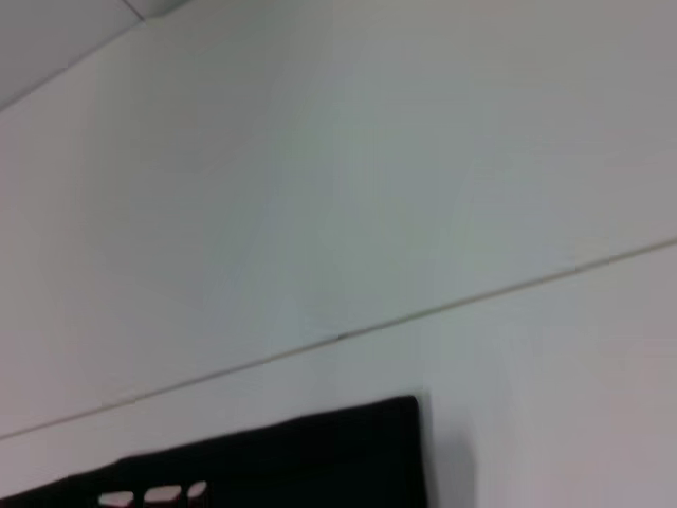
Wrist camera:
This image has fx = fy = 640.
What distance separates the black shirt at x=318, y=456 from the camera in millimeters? 397 mm.
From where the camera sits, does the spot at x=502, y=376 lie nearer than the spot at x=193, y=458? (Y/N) Y.
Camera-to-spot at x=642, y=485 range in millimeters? 300 mm.
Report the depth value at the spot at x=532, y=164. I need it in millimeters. 426 mm.
